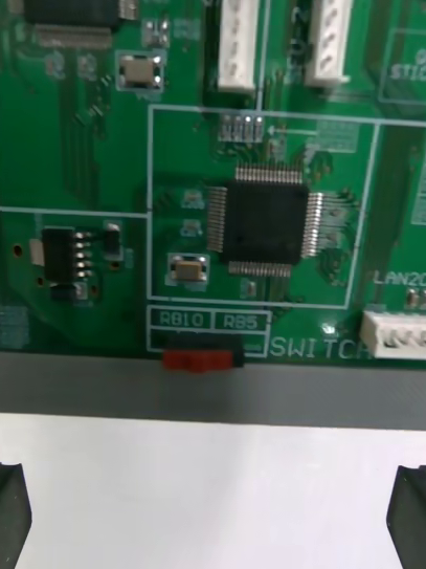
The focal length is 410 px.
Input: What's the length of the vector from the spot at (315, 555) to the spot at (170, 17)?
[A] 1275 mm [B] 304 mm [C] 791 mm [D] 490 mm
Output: B
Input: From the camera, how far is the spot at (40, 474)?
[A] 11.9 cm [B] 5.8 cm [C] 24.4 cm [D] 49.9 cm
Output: C
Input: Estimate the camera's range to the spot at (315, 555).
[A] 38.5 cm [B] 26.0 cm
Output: B
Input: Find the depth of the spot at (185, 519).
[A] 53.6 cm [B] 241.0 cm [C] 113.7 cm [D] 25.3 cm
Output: D
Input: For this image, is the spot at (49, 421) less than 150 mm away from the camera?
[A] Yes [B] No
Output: B
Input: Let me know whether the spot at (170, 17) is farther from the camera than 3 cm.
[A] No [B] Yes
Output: B
